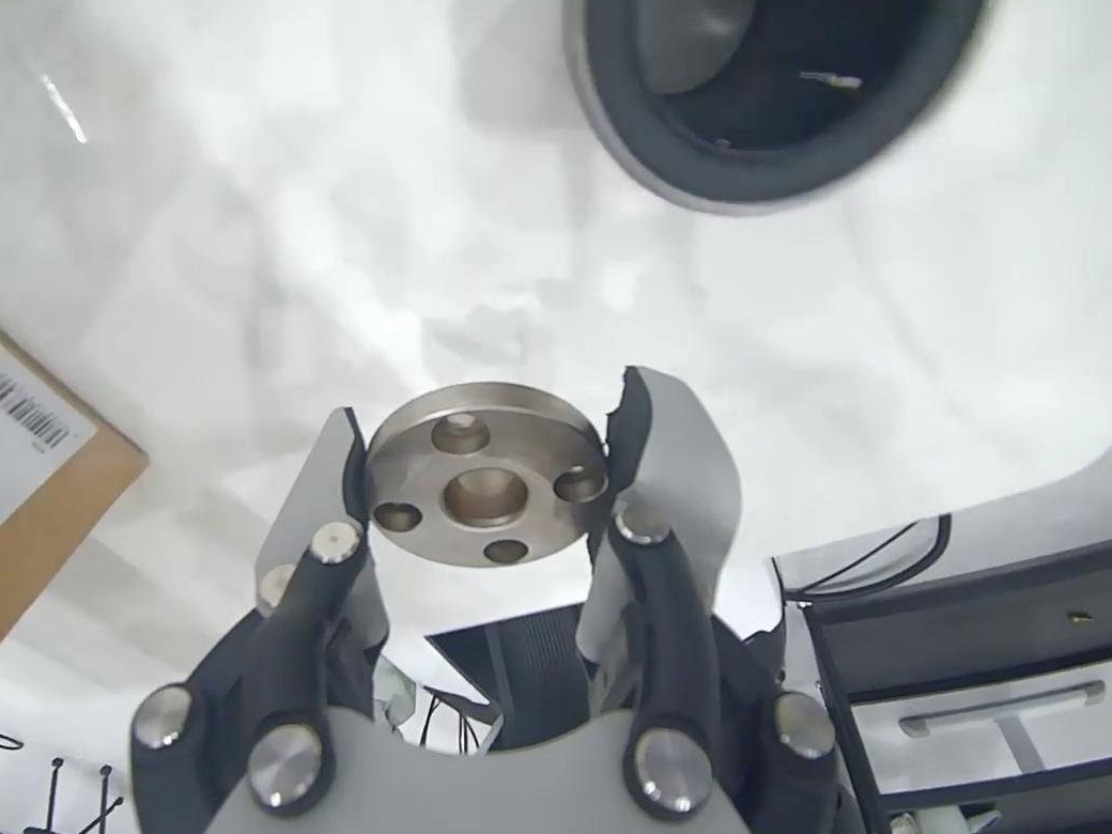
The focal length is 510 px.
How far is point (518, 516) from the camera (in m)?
0.12
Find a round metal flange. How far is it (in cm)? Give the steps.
Position in the image: (480, 476)
Opposite edges: (369, 483), (605, 465)
Span in the image = sqrt((605 - 369)^2 + (483 - 465)^2) = 237 px
Actual span ≈ 5.1 cm
Distance from the camera = focal length * actual span / span in the image = 510 * 5.1 / 237 = 11.0 cm
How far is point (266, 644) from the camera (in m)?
0.07
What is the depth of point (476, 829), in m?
0.05
